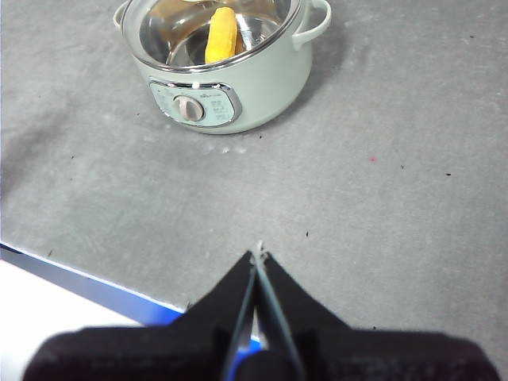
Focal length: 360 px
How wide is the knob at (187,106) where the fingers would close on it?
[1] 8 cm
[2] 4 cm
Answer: 2
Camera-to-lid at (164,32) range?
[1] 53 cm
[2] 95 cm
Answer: 1
